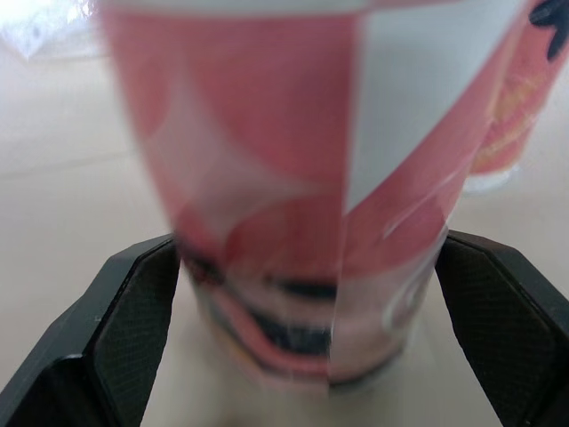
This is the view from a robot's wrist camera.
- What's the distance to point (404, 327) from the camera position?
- Approx. 84 millimetres
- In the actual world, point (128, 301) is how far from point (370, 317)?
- Approx. 48 millimetres
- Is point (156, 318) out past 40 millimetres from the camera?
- Yes
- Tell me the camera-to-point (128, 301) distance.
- Approx. 66 millimetres
